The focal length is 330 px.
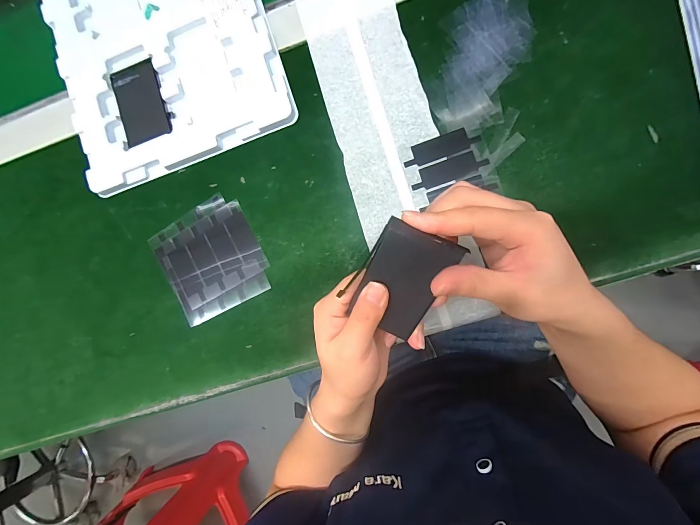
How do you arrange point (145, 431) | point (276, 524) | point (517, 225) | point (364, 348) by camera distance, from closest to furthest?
1. point (517, 225)
2. point (364, 348)
3. point (276, 524)
4. point (145, 431)

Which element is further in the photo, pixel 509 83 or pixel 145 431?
pixel 145 431

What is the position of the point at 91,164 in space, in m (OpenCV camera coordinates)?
(-0.262, -0.099, 0.337)

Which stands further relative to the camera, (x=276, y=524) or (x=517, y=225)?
(x=276, y=524)

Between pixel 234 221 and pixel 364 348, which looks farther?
pixel 234 221

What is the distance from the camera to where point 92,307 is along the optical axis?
34.1cm

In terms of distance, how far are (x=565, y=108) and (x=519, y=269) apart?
18.7cm

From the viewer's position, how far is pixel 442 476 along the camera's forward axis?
24.9 cm

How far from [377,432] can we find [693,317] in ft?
3.64

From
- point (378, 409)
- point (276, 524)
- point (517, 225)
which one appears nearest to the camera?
point (517, 225)

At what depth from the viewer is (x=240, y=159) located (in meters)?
0.33

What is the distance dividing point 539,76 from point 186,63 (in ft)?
1.09

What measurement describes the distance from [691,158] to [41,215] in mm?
622

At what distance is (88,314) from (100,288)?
30 millimetres

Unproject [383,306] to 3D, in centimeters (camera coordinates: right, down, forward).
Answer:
(2.2, 2.9, 21.8)

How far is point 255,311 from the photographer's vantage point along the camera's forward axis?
1.034 feet

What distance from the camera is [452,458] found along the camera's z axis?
0.26m

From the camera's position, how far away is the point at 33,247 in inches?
14.04

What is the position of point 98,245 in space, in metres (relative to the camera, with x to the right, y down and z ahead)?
(-0.262, -0.017, 0.346)

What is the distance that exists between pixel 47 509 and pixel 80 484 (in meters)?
0.11

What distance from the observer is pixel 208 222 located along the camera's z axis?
1.068 feet

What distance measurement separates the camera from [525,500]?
21.3cm

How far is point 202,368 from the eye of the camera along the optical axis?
322mm
